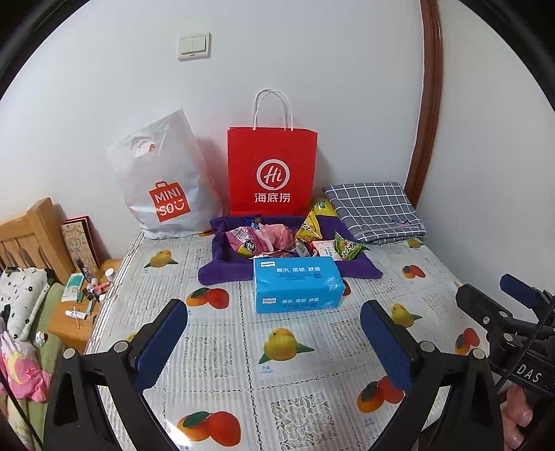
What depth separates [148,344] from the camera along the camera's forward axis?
6.6 centimetres

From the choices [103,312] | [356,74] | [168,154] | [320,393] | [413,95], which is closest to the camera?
[320,393]

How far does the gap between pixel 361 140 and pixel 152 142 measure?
24.23 inches

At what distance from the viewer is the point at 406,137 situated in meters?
0.614

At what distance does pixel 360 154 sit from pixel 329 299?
522mm

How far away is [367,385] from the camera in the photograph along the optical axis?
24.0 cm

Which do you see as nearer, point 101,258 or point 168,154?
point 168,154

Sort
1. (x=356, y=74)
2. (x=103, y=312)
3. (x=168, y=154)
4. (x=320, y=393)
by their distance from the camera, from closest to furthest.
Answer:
(x=320, y=393) → (x=103, y=312) → (x=168, y=154) → (x=356, y=74)

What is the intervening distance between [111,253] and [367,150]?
3.433ft

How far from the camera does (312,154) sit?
0.511 meters

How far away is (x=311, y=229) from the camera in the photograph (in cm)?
49.7

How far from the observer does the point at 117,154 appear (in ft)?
1.256

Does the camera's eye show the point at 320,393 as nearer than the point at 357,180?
Yes

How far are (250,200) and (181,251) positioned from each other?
0.225 meters

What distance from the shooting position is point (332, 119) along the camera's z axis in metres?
0.557

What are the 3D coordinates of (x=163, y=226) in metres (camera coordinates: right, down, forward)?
(-0.284, -0.038, 0.501)

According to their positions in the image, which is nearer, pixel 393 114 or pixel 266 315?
pixel 266 315

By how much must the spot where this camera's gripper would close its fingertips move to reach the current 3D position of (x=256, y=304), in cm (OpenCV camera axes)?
(-2.8, 7.1, 21.4)

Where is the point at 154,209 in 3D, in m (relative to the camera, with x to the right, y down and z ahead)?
(-0.301, -0.080, 0.478)

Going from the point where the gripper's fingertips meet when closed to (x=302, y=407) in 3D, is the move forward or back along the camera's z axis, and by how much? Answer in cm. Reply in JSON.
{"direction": "forward", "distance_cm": 8.9}

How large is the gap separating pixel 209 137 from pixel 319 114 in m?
0.327

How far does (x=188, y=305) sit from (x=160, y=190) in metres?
0.286

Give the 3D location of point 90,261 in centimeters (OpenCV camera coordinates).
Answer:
(-70.8, 7.8, 59.9)

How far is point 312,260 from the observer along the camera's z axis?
1.303 feet

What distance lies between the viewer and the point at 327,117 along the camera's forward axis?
1.810 ft

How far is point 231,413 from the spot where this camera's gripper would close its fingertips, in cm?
21.2

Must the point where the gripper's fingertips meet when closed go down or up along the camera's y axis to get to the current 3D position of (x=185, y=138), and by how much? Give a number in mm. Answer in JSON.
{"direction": "up", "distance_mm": 262}
